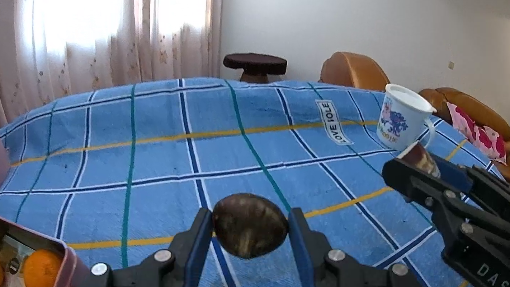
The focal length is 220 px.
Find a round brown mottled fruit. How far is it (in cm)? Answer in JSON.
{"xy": [251, 226], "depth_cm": 10.1}
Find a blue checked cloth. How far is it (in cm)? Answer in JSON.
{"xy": [111, 167], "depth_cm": 23.1}
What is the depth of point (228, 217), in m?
0.105
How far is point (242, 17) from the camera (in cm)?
206.4
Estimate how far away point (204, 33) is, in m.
1.826
